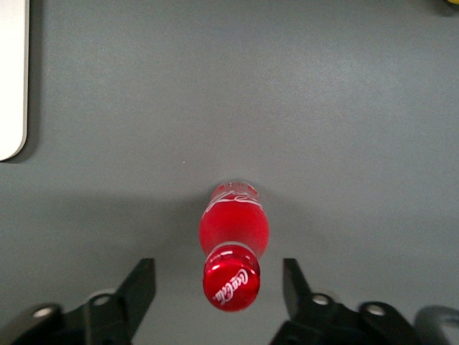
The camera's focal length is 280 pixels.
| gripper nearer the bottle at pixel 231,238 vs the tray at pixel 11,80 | the bottle |
